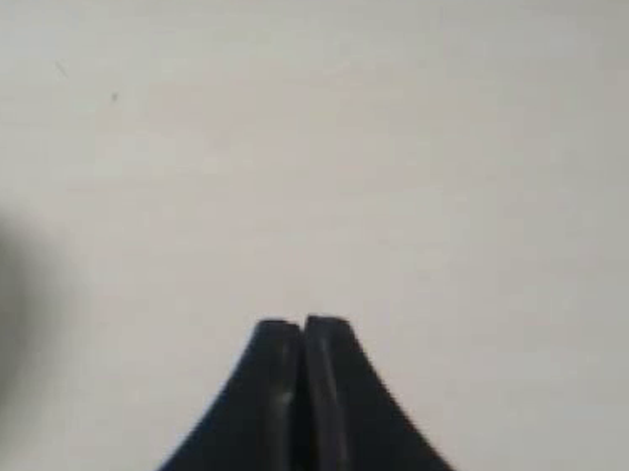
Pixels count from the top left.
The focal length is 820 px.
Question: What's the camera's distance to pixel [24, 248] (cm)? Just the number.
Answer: 40.3

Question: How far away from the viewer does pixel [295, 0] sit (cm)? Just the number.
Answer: 61.7

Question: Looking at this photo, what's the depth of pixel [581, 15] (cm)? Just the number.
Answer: 59.6

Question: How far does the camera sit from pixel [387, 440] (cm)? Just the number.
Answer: 8.6

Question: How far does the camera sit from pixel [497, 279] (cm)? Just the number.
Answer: 38.8

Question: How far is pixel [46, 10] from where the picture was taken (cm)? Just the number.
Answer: 60.1

